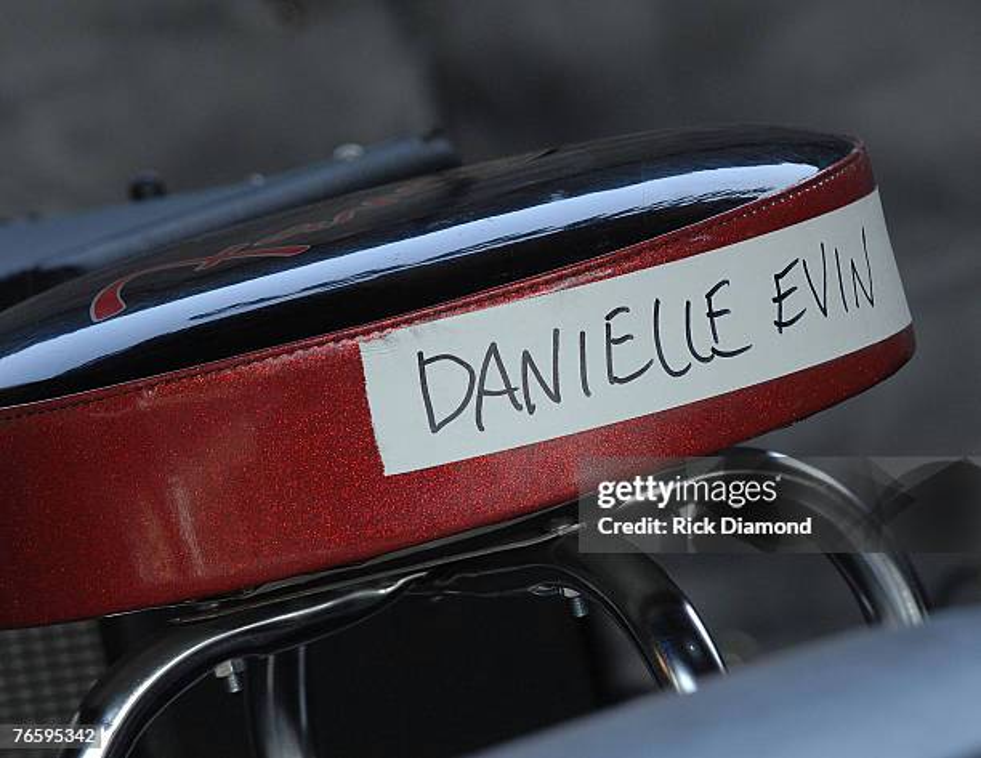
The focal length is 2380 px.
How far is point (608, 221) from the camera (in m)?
0.982
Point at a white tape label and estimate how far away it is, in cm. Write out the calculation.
Location: (635, 342)
Edges: (375, 414), (895, 270)
Apparent size = sqrt((895 - 375)^2 + (414 - 270)^2) = 540 px
True size: about 22.0 cm
Distance = focal length * true size / apparent size = 2380 * 22.0 / 540 = 97.0 cm
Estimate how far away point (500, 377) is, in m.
0.957
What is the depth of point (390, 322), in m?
0.953
